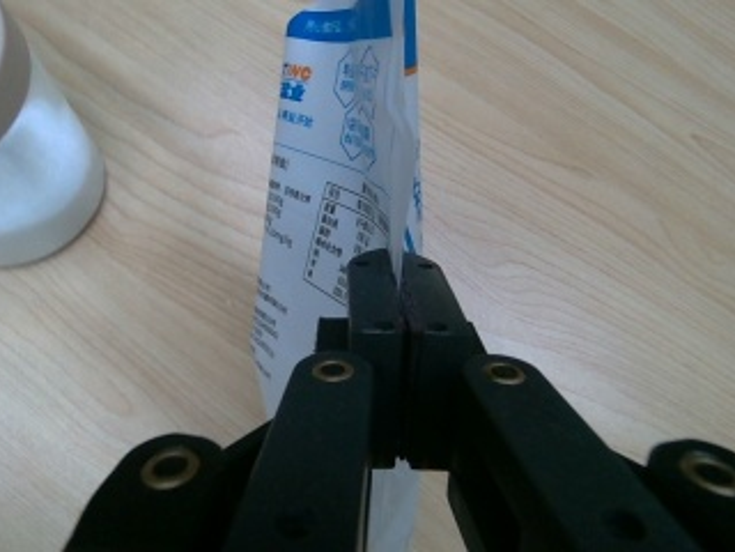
- Work out which of the spot at pixel 465,224 and the pouch at 345,173 is closer to the camera. Tell me briefly.
- The pouch at 345,173, I think.
- From the camera, how far is the spot at pixel 127,201 in centimetres? No need to be exact. Tell me briefly.
- Roughly 23 cm.
- i need the depth for the spot at pixel 671,270
Use centimetres. No need to be exact. Tell me briefly.
- Roughly 26 cm from the viewpoint.
- Quick one: depth of the spot at pixel 552,26 in centimetres? No need to be exact. Tell me briefly.
- It's about 30 cm away.
- Which one's nearer, the spot at pixel 109,405 or the spot at pixel 442,166? Tell me briefly.
- Closer: the spot at pixel 109,405
- The spot at pixel 51,263 — depth in centimetres? No need to be exact. Tell me briefly.
- About 22 cm.
